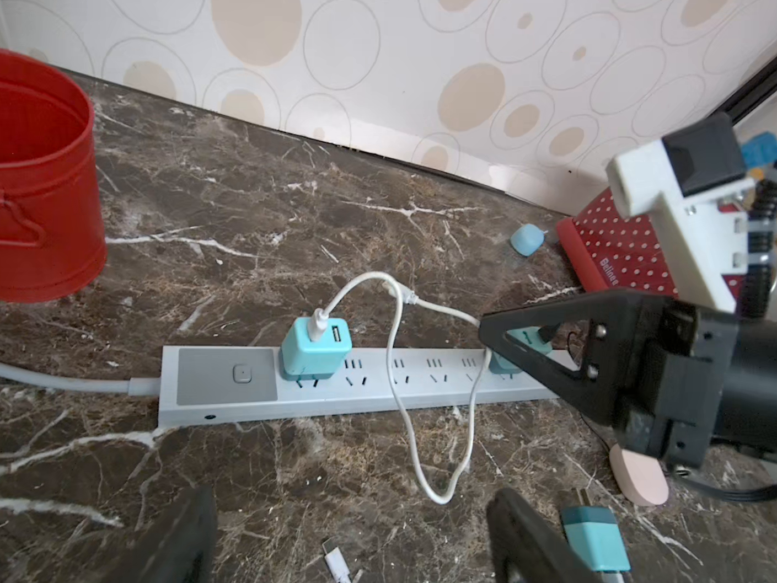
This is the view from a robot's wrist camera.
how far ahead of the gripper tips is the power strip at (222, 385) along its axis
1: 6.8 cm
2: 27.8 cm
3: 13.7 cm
3: 13.7 cm
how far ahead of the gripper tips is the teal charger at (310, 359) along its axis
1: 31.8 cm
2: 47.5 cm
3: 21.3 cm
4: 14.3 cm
4: 14.3 cm
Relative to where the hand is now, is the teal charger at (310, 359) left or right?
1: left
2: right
1: left
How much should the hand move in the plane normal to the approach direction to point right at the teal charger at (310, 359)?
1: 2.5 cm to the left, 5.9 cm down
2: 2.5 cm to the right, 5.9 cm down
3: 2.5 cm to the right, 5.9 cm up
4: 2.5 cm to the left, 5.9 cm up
1: 2.5 cm to the left, 5.9 cm down
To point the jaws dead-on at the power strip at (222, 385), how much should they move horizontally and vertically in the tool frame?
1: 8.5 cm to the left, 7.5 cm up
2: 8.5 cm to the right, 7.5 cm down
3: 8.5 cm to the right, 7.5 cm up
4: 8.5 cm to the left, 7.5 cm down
4: 8.5 cm to the left, 7.5 cm down
